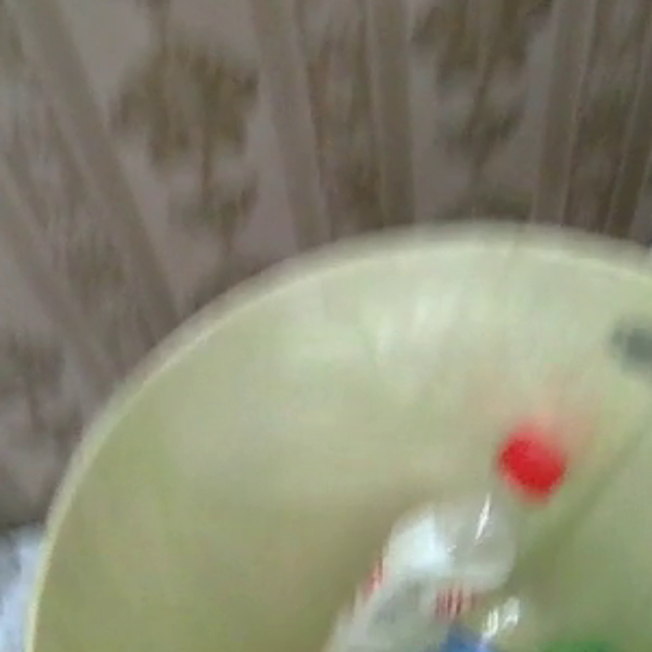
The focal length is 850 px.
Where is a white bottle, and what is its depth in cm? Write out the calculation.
Position in the image: (453, 550)
Edge pixels: (399, 523), (475, 603)
Size in the image = √((475 − 399)² + (603 − 523)²) = 110 px
Real size ≈ 5.4 cm
Distance from the camera = focal length × real size / size in the image = 850 × 5.4 / 110 = 41.7 cm
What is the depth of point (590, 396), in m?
0.347
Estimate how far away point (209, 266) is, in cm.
46.2
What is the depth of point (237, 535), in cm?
36.0
